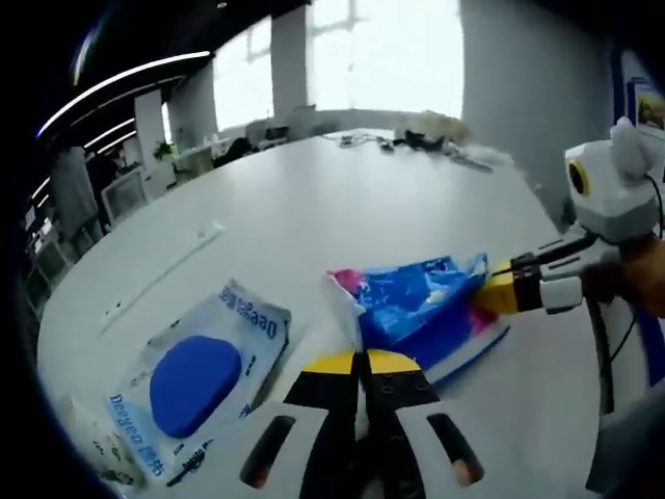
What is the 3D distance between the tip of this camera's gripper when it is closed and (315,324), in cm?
7.3

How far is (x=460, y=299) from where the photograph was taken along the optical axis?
0.15 m

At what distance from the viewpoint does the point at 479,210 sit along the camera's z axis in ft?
1.24

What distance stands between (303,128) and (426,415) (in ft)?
6.94

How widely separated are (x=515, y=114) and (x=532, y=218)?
178.0 centimetres

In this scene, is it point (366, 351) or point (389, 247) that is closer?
point (366, 351)

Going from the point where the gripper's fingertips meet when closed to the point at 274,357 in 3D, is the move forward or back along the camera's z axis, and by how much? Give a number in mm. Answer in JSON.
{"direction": "forward", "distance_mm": 25}

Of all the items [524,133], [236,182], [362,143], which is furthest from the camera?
[524,133]

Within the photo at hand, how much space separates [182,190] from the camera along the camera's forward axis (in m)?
0.57

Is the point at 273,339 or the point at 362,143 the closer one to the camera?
the point at 273,339

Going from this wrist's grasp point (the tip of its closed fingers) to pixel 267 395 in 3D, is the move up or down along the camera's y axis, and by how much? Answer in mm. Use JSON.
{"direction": "down", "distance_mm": 55}

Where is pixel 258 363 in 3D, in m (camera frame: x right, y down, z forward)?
(-0.076, 0.084, 0.146)

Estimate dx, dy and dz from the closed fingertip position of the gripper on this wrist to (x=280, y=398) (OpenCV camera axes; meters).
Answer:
(-0.053, 0.055, 0.008)

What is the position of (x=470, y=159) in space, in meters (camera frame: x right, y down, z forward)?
(0.463, -0.388, 0.737)

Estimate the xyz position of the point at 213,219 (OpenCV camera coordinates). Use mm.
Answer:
(-277, -72, 364)

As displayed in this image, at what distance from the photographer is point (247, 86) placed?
2.34 meters

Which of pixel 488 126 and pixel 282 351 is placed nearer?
pixel 282 351

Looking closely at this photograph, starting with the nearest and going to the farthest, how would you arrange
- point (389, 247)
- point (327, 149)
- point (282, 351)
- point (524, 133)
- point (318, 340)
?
point (282, 351), point (318, 340), point (389, 247), point (327, 149), point (524, 133)

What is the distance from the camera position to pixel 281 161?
2.285ft

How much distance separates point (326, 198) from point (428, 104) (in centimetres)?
195.3

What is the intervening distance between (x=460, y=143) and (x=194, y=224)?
132.6 centimetres

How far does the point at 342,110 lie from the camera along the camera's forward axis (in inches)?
80.99

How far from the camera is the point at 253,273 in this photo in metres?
0.24

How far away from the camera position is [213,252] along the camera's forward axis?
0.917ft

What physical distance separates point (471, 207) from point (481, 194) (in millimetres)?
105

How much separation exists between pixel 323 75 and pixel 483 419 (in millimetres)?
2841

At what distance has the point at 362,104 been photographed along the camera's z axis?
1.93 meters
